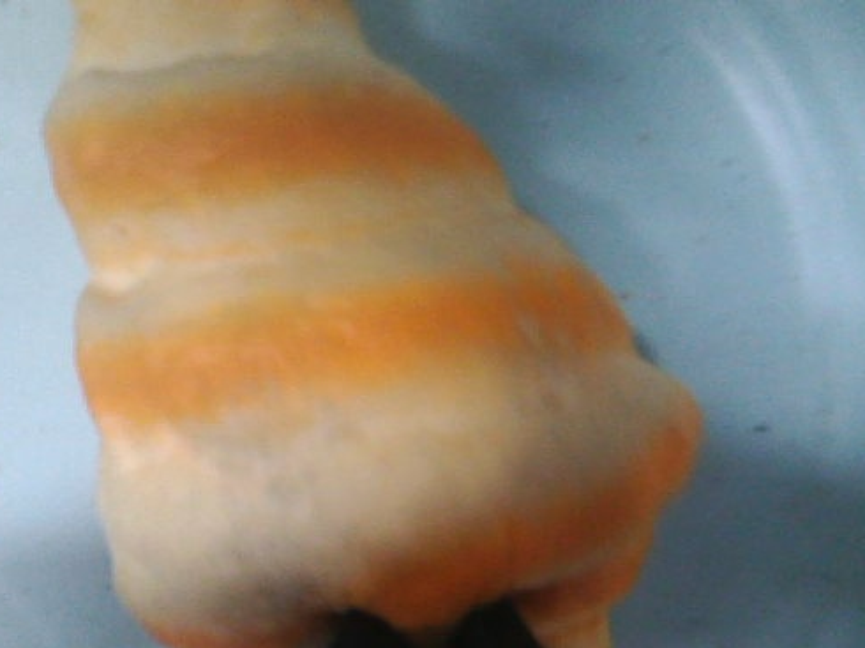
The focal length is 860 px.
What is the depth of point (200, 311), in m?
0.11
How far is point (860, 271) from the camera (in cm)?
14.5
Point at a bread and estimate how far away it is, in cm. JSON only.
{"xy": [369, 396], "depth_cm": 10.5}
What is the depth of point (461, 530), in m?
0.10
